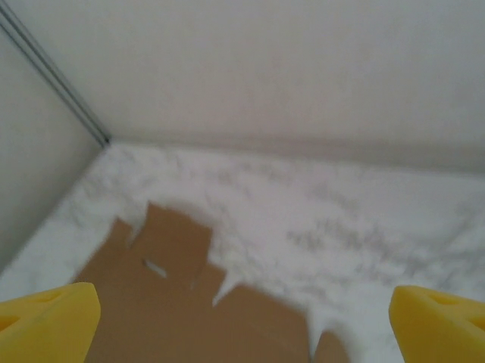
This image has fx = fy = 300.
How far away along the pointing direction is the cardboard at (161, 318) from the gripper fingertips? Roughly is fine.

About 26 cm.

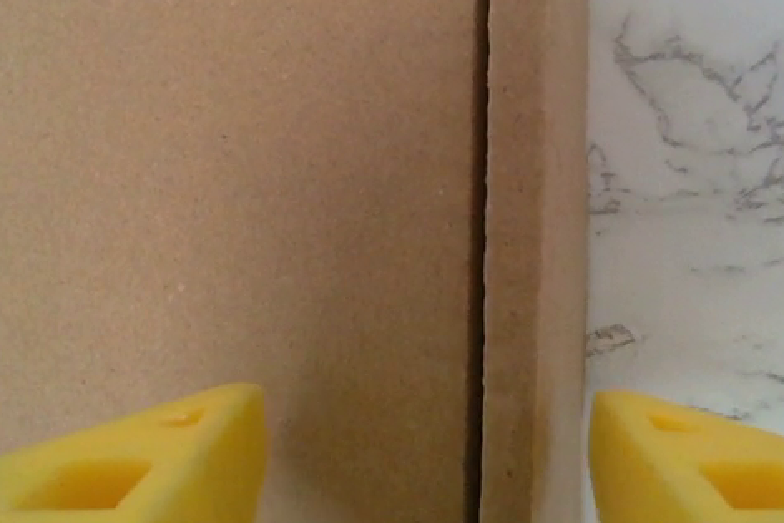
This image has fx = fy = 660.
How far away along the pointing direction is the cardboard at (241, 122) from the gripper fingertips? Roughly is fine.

About 3 cm.

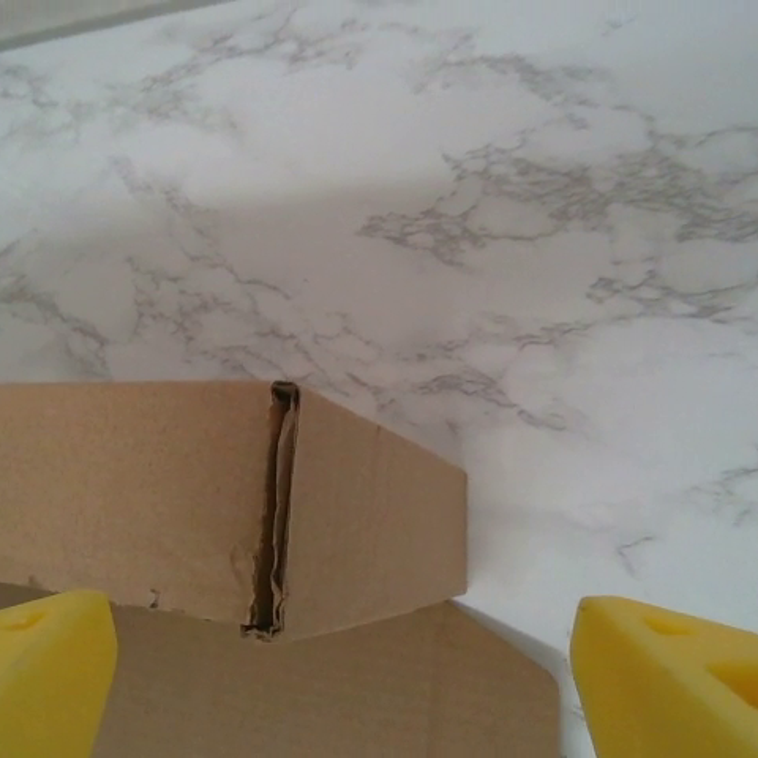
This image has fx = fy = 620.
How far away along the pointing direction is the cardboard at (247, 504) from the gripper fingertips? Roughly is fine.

About 3 cm.

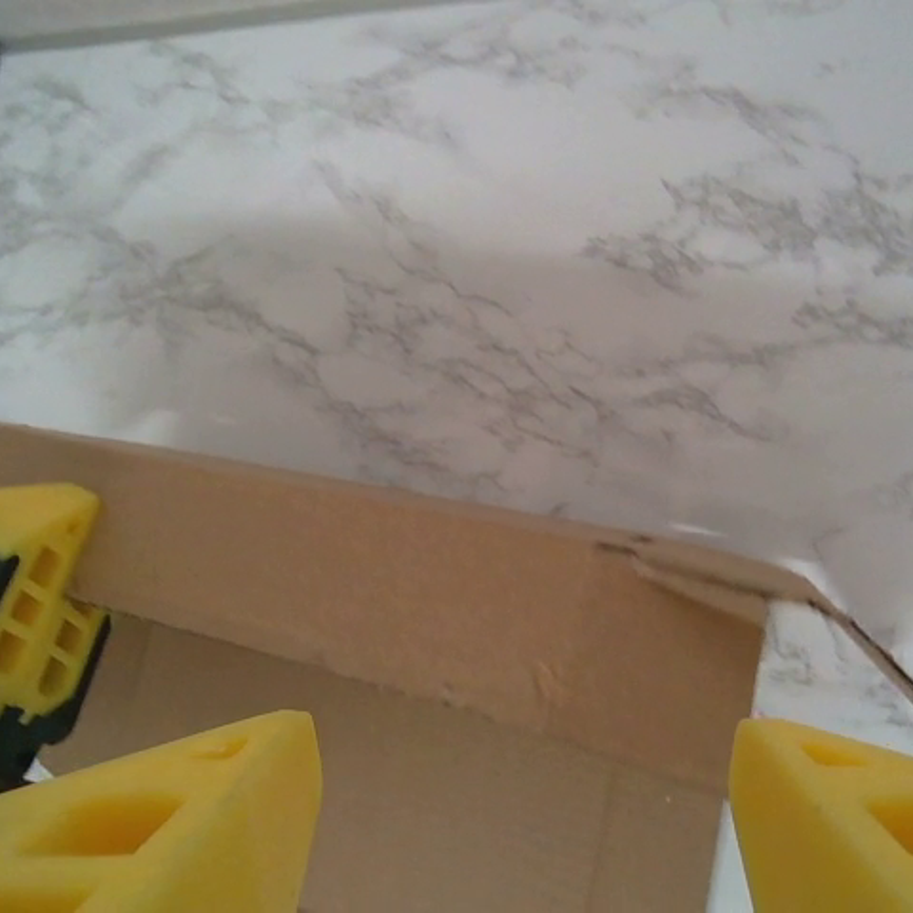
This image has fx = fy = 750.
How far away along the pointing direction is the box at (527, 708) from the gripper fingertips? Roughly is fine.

About 5 cm.

